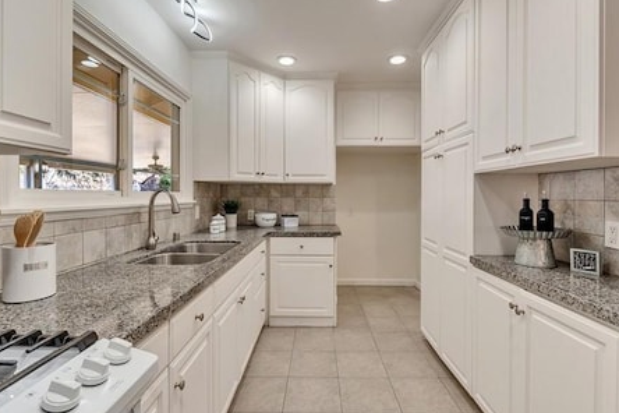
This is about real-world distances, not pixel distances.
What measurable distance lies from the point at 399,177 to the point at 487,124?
2.63m

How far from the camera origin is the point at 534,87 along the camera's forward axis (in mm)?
1328

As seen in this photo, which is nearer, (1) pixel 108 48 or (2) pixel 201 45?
(1) pixel 108 48

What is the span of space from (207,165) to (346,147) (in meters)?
1.59

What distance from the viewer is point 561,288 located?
1.18 metres

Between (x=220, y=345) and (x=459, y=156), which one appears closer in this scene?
(x=220, y=345)

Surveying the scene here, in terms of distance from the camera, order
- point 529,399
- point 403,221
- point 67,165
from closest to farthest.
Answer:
point 529,399 → point 67,165 → point 403,221

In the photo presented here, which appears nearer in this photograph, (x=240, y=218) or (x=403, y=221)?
(x=240, y=218)

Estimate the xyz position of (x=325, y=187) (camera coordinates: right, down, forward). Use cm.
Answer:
(19, -22, 372)

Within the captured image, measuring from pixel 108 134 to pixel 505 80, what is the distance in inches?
83.9

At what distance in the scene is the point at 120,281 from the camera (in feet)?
4.21

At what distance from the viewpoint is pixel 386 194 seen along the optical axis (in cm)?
430

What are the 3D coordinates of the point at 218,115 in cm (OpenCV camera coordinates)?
(-82, -83, 296)

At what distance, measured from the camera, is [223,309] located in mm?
1632

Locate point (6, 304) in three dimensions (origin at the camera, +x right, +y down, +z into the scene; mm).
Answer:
(-904, 291, 1006)

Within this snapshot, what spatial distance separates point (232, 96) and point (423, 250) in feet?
6.96

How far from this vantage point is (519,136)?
1.42 metres

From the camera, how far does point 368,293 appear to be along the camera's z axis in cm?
403

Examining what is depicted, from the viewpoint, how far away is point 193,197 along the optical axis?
9.76 feet

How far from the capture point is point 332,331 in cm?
296

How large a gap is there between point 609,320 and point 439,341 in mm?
1419

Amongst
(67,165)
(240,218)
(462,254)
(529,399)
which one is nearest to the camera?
(529,399)

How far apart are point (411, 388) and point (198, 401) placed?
4.46ft
